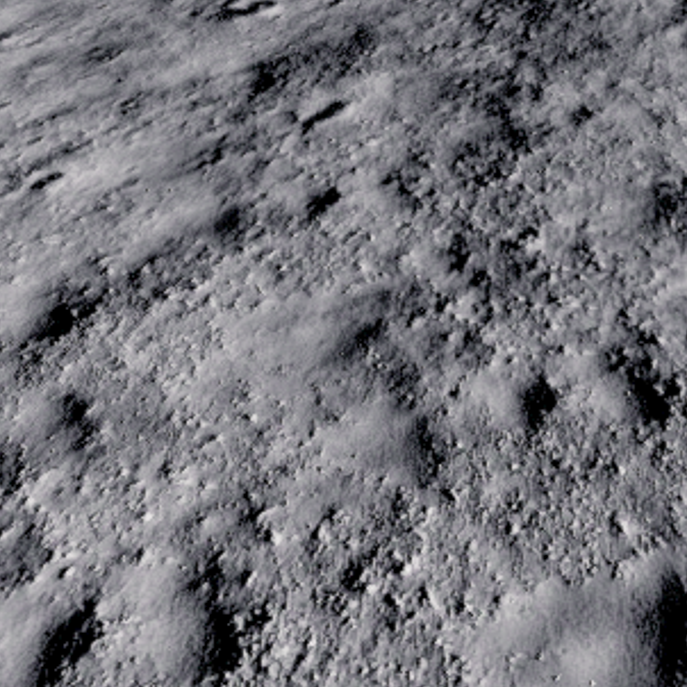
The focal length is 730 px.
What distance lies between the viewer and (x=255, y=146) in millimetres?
10406

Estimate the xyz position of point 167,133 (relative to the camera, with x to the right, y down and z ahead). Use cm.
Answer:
(-229, -280, 1089)

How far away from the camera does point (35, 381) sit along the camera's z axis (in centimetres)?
725

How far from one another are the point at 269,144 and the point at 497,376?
17.4 ft

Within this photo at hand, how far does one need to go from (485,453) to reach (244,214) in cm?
459

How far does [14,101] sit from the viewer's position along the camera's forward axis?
1197 centimetres

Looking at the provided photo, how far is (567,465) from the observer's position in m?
5.79

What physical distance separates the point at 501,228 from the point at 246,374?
11.5ft

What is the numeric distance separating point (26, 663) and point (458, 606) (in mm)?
2924

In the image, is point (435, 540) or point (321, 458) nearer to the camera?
point (435, 540)

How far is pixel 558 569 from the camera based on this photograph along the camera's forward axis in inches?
200

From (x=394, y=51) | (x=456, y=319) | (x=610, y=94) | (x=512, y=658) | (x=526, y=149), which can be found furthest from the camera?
(x=394, y=51)

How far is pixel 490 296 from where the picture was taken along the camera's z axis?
758 cm

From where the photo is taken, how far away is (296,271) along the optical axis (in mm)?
8200

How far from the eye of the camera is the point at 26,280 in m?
8.49

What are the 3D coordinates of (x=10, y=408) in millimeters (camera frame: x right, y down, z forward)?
(-2871, 626, 7005)

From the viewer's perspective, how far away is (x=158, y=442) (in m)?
6.50

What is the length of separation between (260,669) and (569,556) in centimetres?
234

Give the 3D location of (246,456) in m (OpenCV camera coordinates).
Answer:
(-0.77, 0.97, 6.27)

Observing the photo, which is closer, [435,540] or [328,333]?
[435,540]

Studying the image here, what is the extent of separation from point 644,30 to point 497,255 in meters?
7.17

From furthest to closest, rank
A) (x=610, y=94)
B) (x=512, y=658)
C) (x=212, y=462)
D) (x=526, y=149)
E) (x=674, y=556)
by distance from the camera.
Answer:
(x=610, y=94) > (x=526, y=149) > (x=212, y=462) > (x=674, y=556) > (x=512, y=658)

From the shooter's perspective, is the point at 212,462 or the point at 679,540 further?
the point at 212,462
